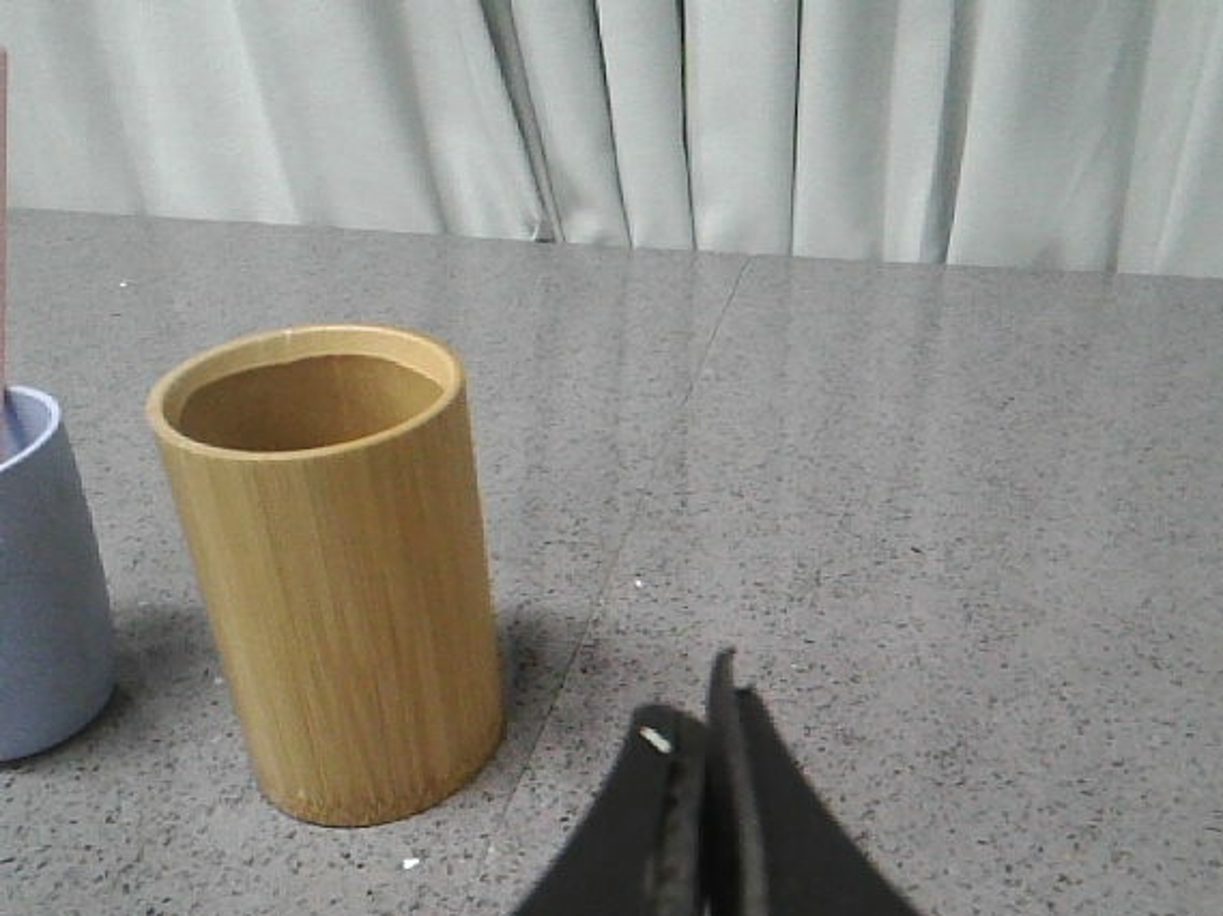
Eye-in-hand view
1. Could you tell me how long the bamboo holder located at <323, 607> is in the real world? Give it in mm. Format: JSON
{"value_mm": 151}
